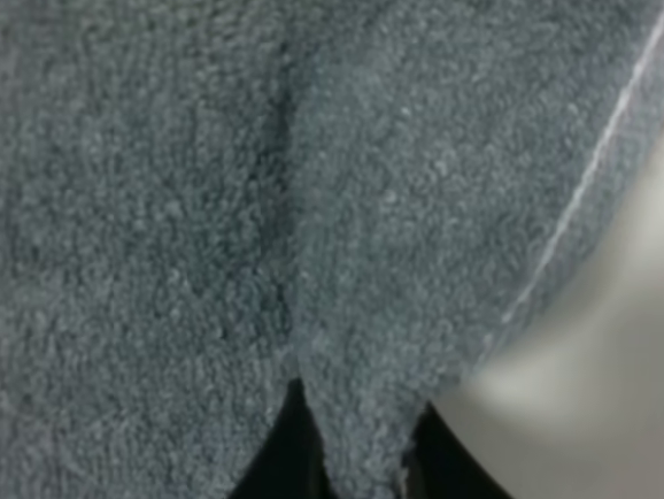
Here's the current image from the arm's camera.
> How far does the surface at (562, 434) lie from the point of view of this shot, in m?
0.123 m
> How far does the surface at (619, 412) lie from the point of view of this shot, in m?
0.123 m
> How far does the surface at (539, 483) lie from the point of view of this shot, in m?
0.128 m
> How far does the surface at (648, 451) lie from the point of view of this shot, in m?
0.127 m
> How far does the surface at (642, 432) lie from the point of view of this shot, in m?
0.125 m
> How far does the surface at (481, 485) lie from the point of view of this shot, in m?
0.085 m
